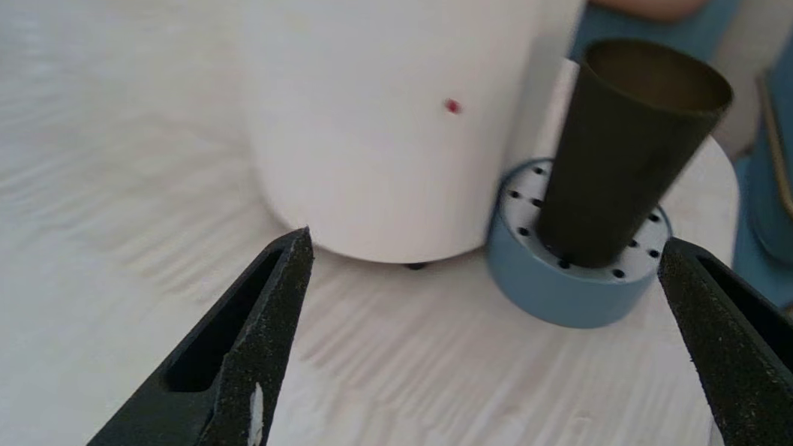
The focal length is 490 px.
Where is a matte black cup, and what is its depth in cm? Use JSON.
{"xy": [633, 166], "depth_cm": 24.1}
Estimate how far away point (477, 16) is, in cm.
22.0
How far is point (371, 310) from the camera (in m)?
0.326
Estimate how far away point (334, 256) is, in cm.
35.2
